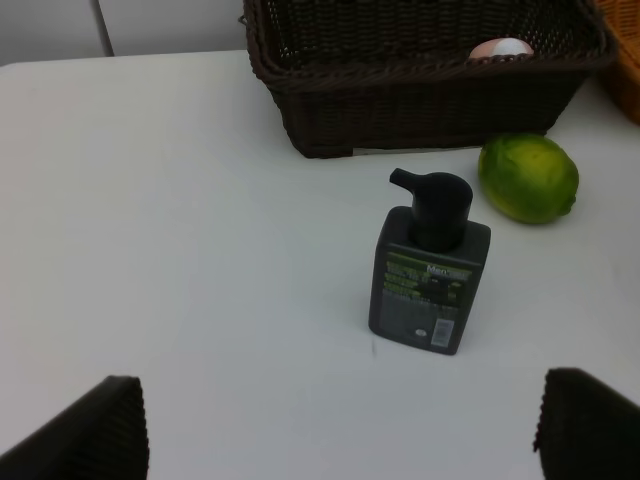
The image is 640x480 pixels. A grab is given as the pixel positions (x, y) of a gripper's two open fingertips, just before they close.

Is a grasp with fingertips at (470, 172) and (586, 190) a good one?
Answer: Yes

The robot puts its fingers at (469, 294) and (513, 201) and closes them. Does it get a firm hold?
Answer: No

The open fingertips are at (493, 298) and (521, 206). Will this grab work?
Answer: No

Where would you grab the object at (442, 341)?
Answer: [[358, 232], [486, 197]]

